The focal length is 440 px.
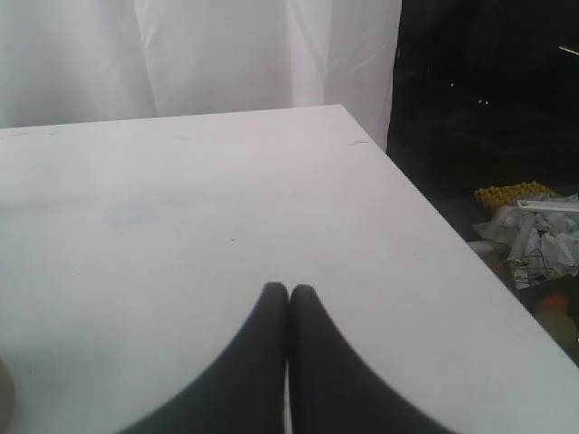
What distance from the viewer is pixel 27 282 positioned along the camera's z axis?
1.282ft

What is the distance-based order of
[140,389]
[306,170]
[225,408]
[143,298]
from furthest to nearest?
[306,170], [143,298], [140,389], [225,408]

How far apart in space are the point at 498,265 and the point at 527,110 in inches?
57.86

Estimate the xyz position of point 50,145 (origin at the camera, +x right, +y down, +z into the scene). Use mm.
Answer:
(-339, -77, 641)

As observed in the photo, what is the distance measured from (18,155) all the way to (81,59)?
0.212 meters

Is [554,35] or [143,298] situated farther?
[554,35]

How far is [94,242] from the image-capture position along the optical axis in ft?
1.444

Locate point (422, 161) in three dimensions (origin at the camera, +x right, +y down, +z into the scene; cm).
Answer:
(59.3, -16.8, 198.2)

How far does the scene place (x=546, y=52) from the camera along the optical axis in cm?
230.1

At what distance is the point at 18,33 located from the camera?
69.5 centimetres

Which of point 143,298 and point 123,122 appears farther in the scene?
point 123,122

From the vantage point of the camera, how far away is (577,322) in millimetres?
1066

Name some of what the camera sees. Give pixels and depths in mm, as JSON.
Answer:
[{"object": "white curtain", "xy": [181, 54], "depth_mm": 761}]

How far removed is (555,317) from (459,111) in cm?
143.5

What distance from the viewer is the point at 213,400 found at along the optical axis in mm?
65

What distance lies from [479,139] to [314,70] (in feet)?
5.332

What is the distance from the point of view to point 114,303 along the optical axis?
0.369 meters

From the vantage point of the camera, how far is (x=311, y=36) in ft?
2.575
